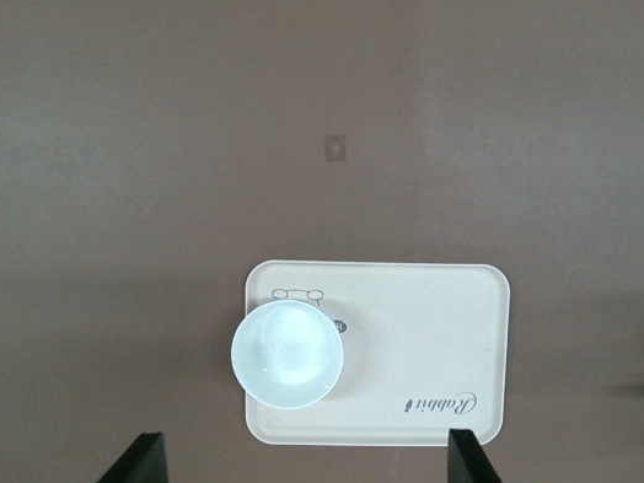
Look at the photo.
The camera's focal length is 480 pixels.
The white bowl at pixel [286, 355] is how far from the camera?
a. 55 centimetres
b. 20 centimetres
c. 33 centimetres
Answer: a
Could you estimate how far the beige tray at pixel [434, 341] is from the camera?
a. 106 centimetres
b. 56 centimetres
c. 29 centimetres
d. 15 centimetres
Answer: b
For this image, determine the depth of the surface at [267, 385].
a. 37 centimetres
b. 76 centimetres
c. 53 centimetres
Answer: c
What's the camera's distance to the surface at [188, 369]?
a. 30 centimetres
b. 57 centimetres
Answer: b
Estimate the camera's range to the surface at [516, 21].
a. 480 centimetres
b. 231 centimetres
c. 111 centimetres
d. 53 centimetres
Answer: d
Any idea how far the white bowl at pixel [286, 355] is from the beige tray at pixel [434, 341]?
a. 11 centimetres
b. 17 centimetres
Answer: b
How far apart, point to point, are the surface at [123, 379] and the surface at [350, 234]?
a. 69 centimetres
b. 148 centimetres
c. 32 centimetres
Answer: c
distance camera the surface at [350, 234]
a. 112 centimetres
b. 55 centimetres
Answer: b
